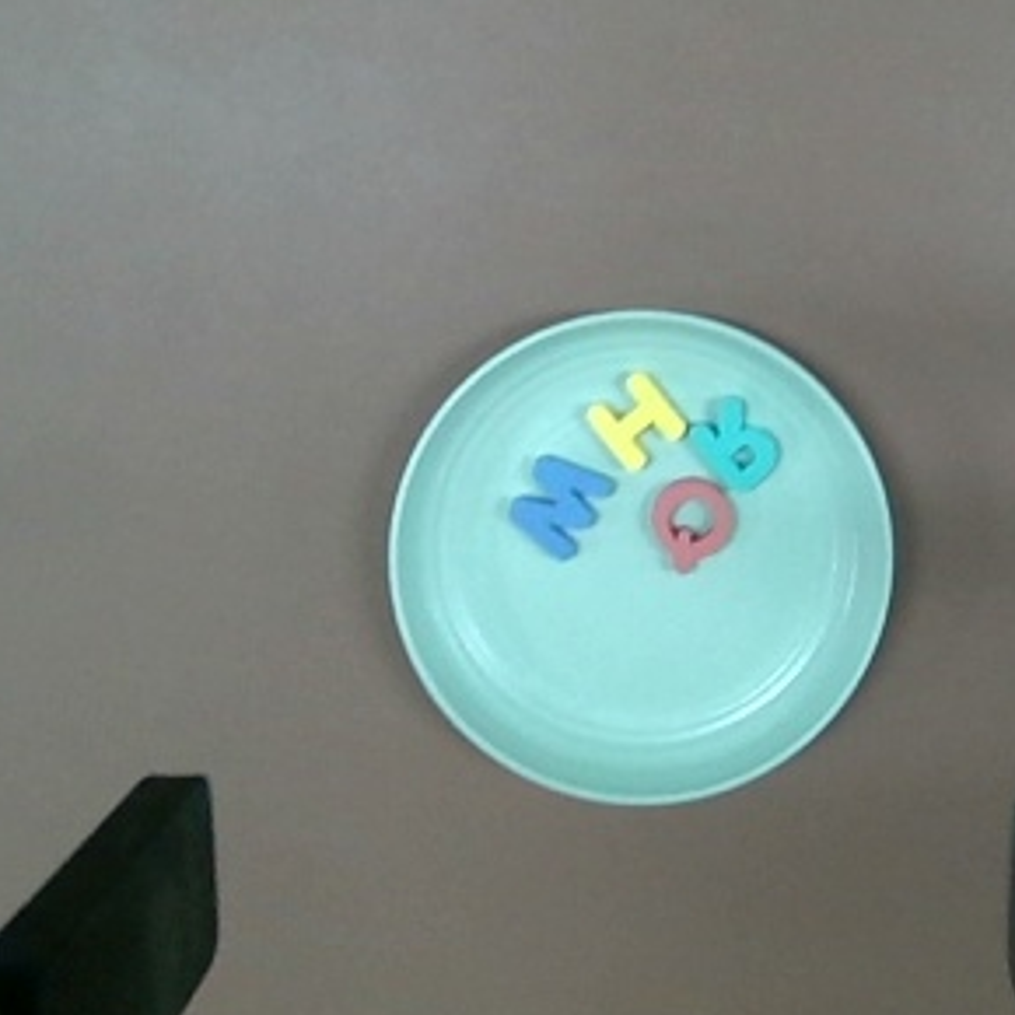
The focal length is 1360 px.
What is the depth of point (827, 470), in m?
0.552
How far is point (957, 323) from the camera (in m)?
0.559
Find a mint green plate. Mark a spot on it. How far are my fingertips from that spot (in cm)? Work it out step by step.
Where the fingertips would meet: pixel (615, 857), depth ~ 16.4 cm
Mint green plate: pixel (614, 677), depth ~ 56.2 cm
Forward = object depth - fingertip depth = 56.2 - 16.4 = 39.8 cm
Right of the fingertips ~ -2.5 cm
Down from the fingertips ~ 7.6 cm
Total distance = sqrt(forward**2 + right**2 + down**2) = sqrt(39.8**2 + (-2.5)**2 + 7.6**2) = 40.6 cm
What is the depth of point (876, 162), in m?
0.551
